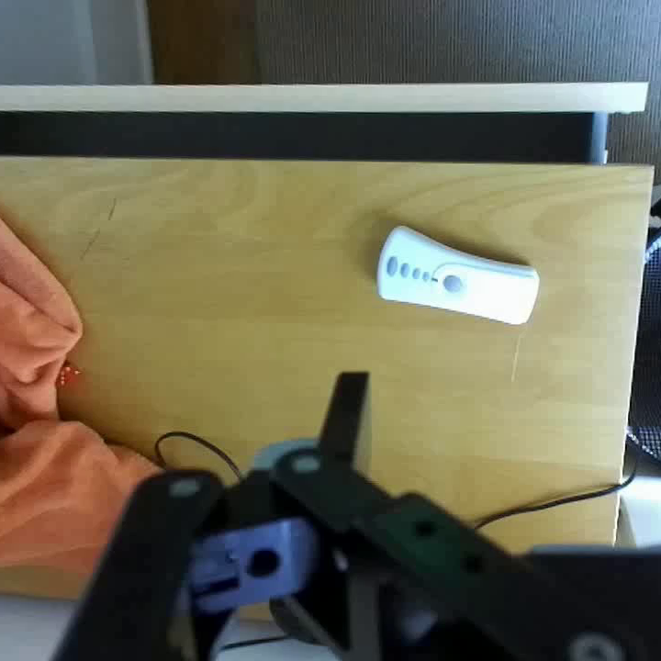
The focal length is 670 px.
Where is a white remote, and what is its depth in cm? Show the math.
Pixel: (430, 274)
Opposite edges: (380, 258), (532, 307)
Apparent span = √((532 − 380)² + (307 − 258)²) = 160 px
Actual span ≈ 13.0 cm
Depth = focal length × actual span / apparent span = 670 × 13.0 / 160 = 54.4 cm
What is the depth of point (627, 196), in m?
0.54
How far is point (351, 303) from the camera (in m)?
0.60
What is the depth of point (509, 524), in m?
0.65
